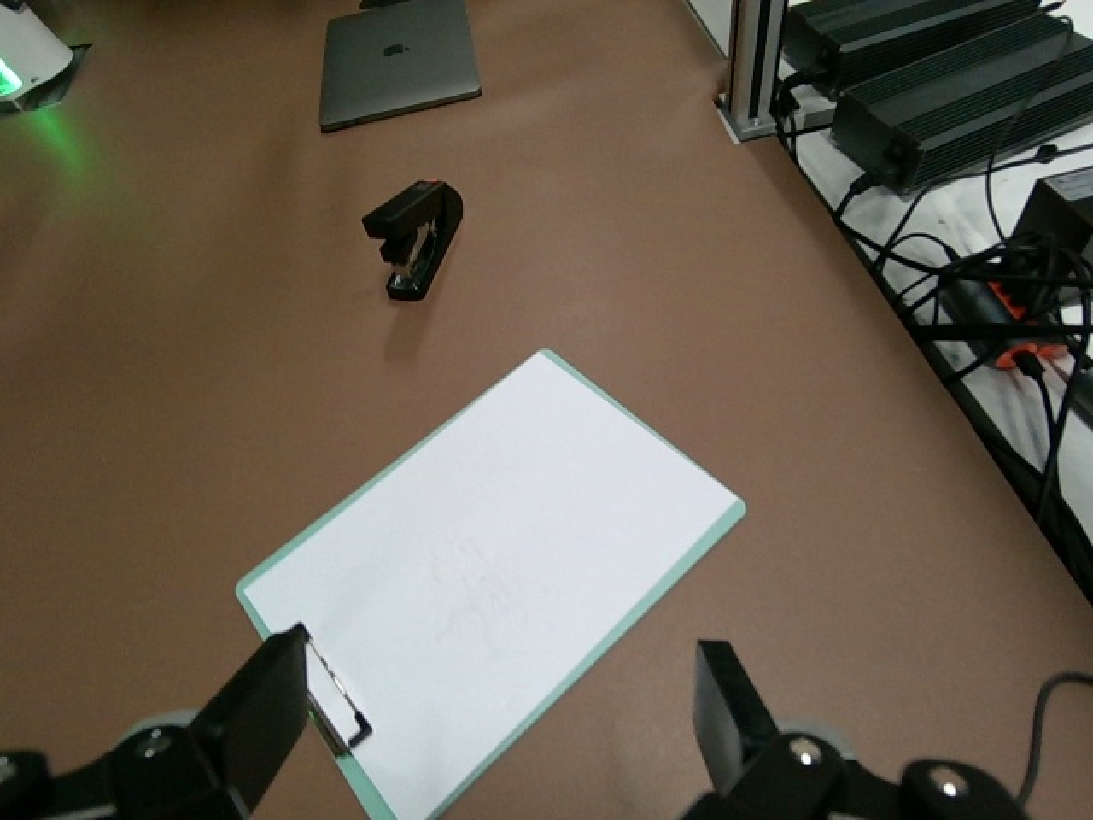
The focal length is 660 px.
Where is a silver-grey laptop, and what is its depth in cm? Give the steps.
Pixel: (400, 58)
Edges: (322, 76), (470, 41)
Apparent span = sqrt((470 - 322)^2 + (76 - 41)^2) = 152 px
Real span: about 21.0 cm
Depth = focal length * real span / apparent span = 660 * 21.0 / 152 = 91.2 cm
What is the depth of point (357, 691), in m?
0.425
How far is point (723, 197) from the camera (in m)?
0.665
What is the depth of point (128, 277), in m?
0.719
